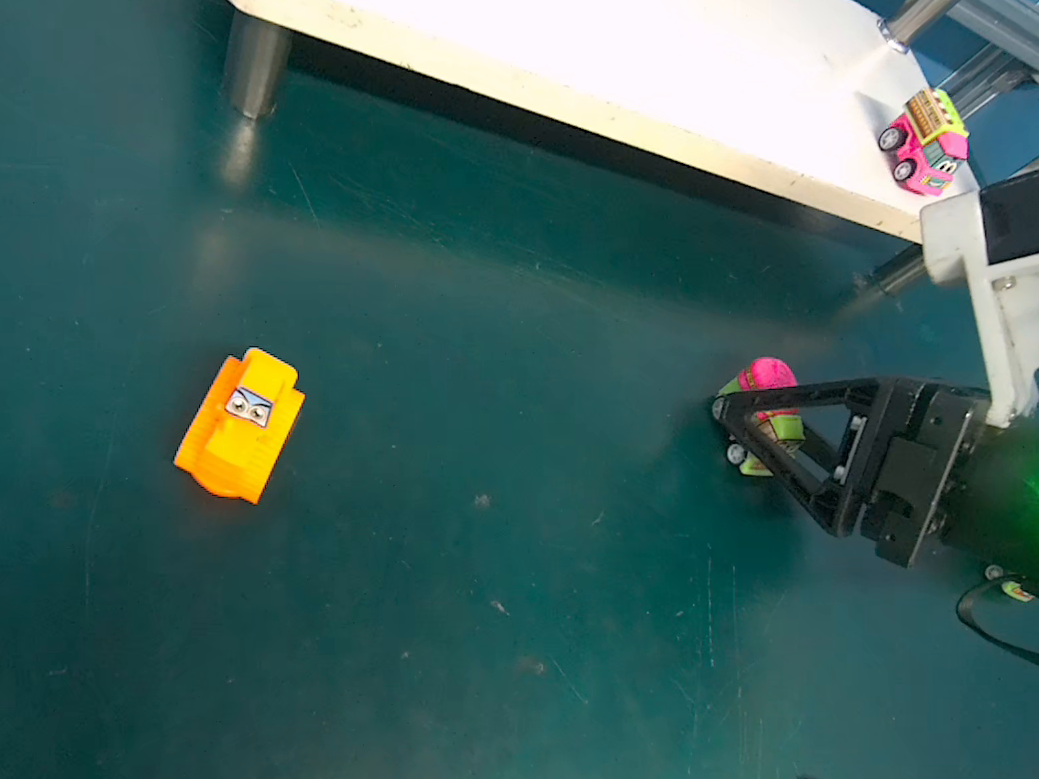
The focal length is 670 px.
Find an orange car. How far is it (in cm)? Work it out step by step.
Position in the image: (237, 427)
Edges: (209, 493), (276, 358)
Apparent span = sqrt((276 - 209)^2 + (493 - 358)^2) = 151 px
Real span ≈ 4.6 cm
Distance = focal length * real span / apparent span = 670 * 4.6 / 151 = 20.4 cm
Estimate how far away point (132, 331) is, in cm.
23.0
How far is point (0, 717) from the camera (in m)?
0.177
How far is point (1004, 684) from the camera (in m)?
0.374
